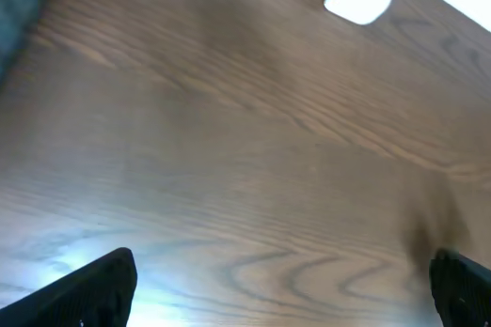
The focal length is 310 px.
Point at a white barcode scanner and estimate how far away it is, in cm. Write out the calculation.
Position in the image: (358, 4)
Edge pixels: (325, 7), (388, 7)
Apparent span = 388 - 325 = 63 px
True span ≈ 9.5 cm
Depth = focal length * true span / apparent span = 310 * 9.5 / 63 = 46.7 cm
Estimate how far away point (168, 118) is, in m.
0.38
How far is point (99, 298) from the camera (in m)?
0.08
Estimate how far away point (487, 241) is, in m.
0.63
